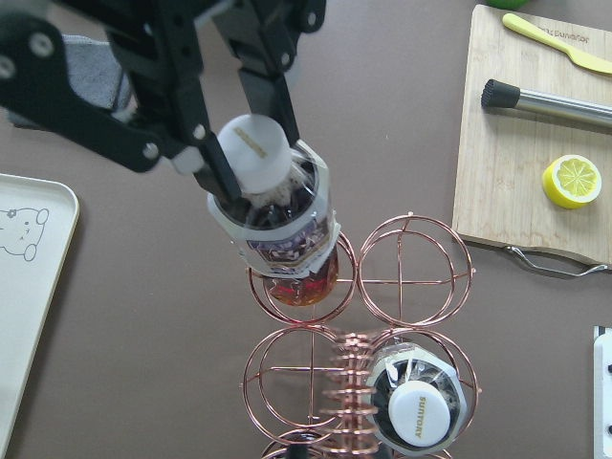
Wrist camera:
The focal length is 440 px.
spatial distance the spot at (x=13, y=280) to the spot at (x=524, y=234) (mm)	552
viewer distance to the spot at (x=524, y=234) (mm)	496
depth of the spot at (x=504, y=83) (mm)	526
